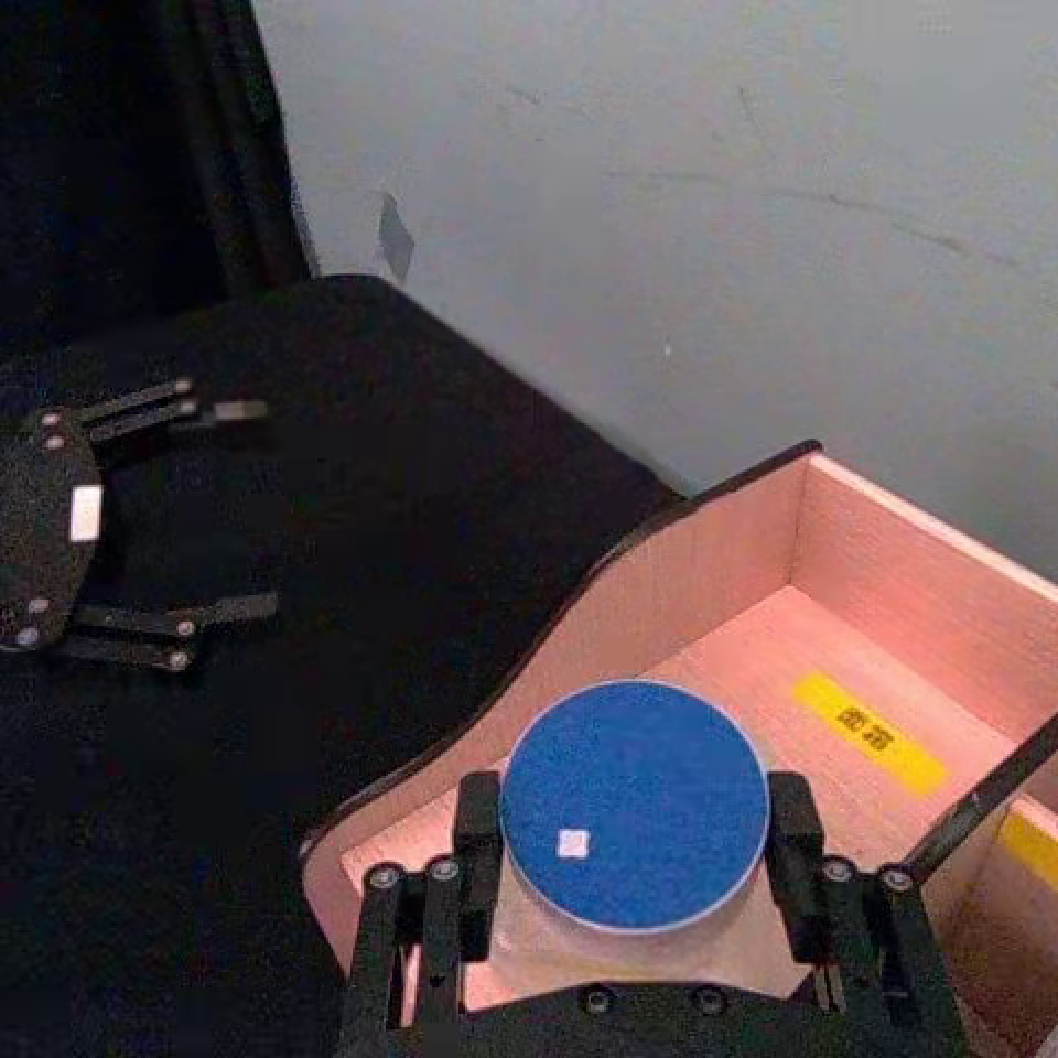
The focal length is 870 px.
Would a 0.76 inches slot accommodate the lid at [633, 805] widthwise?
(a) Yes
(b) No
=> (b) No
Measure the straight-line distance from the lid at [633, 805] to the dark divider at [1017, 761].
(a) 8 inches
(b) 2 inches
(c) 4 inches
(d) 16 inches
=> (c) 4 inches
